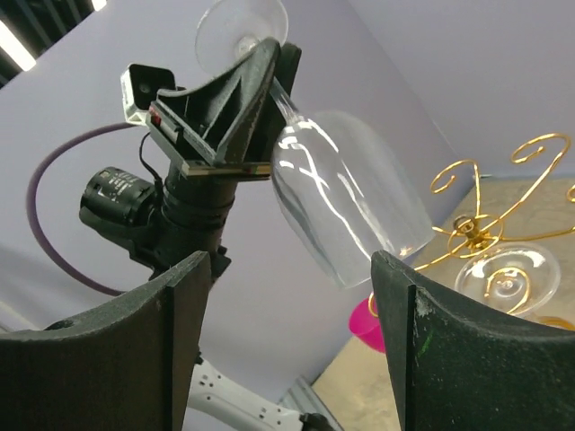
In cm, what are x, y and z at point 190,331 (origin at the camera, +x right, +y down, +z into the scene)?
(-3.5, 3.8, 12.0)

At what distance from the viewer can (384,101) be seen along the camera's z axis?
92.0 cm

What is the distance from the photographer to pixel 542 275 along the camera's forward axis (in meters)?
0.23

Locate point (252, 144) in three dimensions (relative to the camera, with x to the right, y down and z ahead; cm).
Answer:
(-2.9, -5.3, 24.4)

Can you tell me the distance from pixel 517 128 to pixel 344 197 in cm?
79.7

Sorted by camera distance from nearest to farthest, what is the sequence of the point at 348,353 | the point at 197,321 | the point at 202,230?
the point at 197,321
the point at 202,230
the point at 348,353

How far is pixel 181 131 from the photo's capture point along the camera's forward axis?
256 mm

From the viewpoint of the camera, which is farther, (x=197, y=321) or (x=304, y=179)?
(x=304, y=179)

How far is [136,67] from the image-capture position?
0.30 metres

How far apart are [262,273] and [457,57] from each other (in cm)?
65.7

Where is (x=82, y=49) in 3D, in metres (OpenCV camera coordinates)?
(-0.437, -0.352, 0.720)

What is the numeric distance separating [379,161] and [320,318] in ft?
2.51

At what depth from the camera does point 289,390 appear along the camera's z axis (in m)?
0.89

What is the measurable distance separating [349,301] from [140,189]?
721 mm

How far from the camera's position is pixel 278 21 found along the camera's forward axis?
0.23m

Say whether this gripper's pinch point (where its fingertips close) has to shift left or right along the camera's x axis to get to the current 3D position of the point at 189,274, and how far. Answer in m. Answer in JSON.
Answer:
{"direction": "left", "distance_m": 0.034}

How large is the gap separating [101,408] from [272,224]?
0.78 meters

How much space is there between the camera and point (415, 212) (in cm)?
19.5

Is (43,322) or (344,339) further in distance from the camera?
(344,339)

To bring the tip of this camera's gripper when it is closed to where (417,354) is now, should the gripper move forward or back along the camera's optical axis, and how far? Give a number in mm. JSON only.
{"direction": "back", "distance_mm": 54}

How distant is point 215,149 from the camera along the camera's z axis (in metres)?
0.23

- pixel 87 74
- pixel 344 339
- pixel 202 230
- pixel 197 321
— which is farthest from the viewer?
pixel 344 339

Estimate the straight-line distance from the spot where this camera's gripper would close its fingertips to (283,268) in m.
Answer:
0.72

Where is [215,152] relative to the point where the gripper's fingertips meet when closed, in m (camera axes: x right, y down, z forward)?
(-0.050, -0.061, 0.082)

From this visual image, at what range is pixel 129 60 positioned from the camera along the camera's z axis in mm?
747

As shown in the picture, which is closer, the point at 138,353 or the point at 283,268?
the point at 138,353

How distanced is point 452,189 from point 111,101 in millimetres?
897
